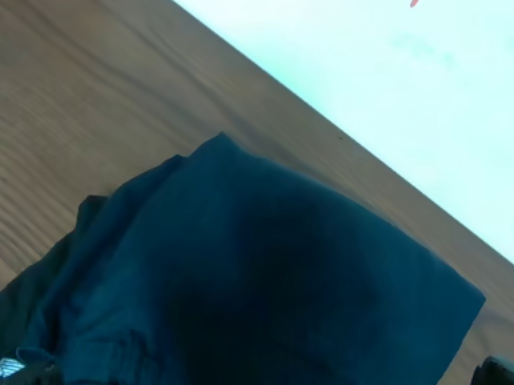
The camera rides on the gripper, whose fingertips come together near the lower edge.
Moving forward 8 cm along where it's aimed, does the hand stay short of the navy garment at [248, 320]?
yes
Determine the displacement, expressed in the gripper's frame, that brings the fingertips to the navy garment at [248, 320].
1.5 cm to the left, 11.6 cm down and 16.9 cm forward
